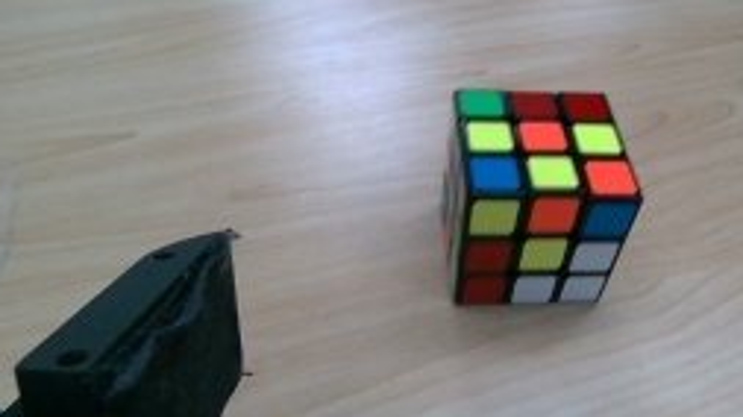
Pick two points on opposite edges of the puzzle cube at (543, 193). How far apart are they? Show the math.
Real size ≈ 7.5 cm
Opposite edges: (543, 92), (543, 301)
Apparent size = 301 − 92 = 209 px
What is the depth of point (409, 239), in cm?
25.5
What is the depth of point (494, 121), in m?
0.217
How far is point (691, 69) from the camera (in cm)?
35.5
